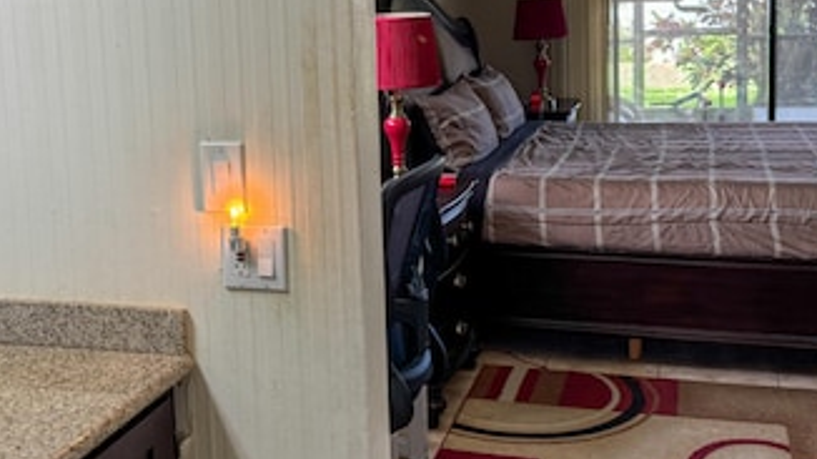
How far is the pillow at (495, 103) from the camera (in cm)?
540.0
